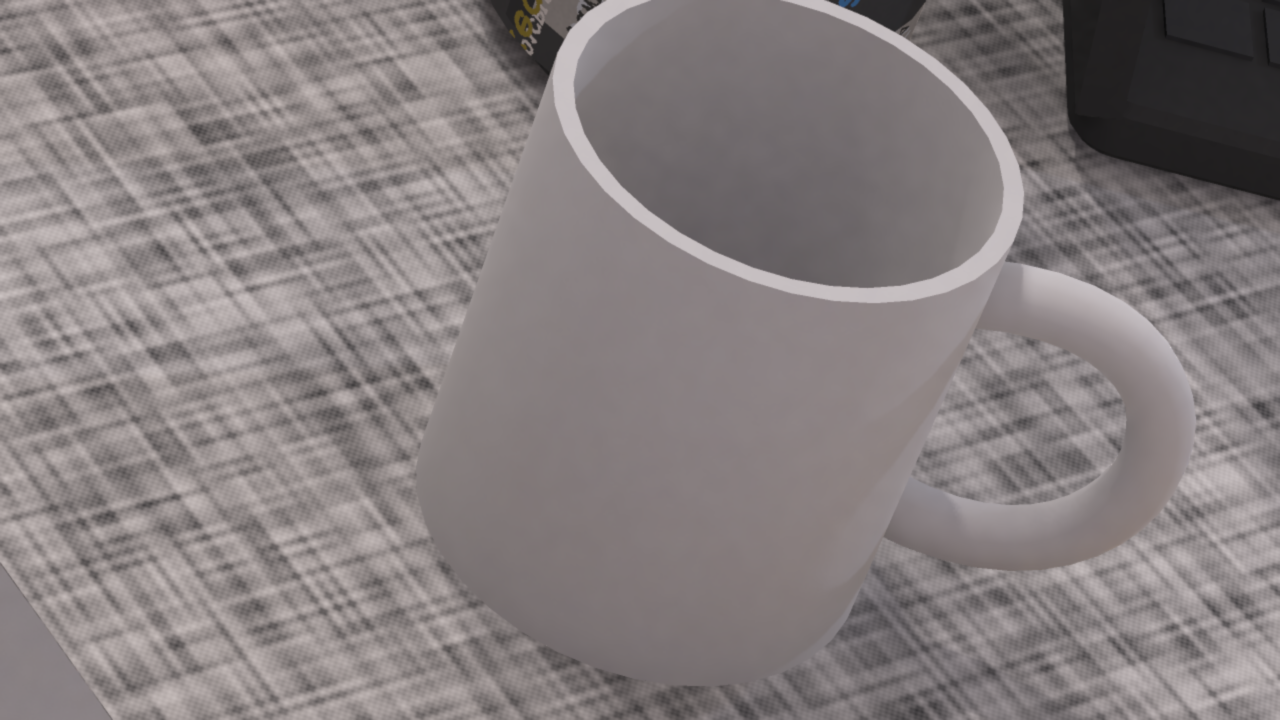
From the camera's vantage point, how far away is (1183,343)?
2.647 feet

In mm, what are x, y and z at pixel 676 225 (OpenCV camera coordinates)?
(6, -20, 740)

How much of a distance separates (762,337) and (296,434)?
3.62 inches

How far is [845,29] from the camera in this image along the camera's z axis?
0.714 metres

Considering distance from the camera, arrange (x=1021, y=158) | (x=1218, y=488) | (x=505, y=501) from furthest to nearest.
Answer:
(x=1021, y=158) > (x=1218, y=488) > (x=505, y=501)

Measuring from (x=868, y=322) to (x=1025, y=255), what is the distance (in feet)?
0.487

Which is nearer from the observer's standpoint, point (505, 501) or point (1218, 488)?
point (505, 501)

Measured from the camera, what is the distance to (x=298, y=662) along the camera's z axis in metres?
0.693

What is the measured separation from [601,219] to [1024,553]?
9.3 centimetres

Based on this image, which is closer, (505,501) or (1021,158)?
(505,501)

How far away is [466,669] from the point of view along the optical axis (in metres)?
0.701

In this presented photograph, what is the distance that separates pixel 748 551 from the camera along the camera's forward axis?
0.695 meters

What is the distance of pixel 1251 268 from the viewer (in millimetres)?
828

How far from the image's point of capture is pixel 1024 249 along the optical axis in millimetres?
813

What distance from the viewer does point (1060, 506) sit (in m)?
0.719

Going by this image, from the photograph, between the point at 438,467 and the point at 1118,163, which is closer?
the point at 438,467

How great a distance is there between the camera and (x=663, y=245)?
26.12 inches

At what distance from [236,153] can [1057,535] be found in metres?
0.149

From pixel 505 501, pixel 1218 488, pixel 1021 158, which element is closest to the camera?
pixel 505 501

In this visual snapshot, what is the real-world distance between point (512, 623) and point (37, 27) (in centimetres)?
14.0

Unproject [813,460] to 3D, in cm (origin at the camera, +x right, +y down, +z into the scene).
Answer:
(2.4, 1.4, 68.5)

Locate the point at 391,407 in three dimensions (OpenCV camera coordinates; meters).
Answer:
(-0.037, 0.007, 0.739)

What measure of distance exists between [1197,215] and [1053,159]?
1.04 inches
